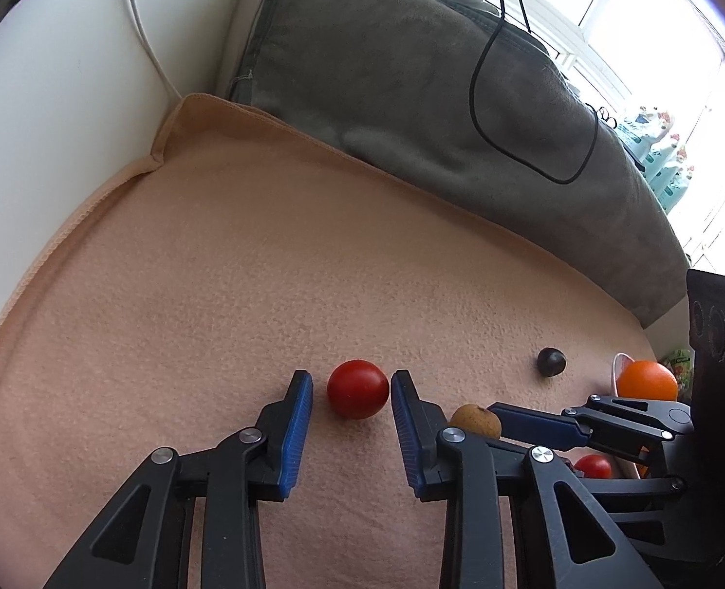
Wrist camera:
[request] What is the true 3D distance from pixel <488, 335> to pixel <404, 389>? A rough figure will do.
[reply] 0.12 m
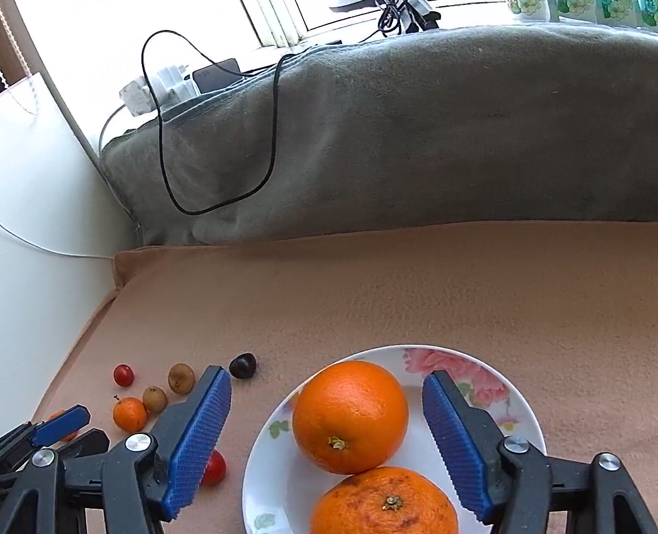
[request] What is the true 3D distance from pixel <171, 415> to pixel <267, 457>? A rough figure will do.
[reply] 0.14 m
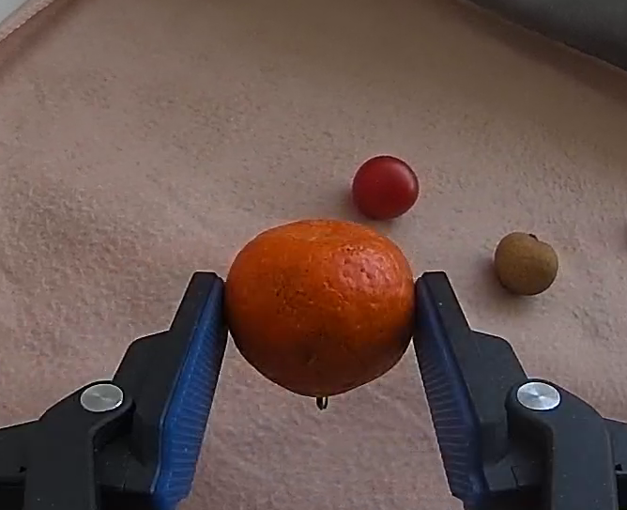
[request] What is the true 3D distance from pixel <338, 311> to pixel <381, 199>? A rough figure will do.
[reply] 0.12 m
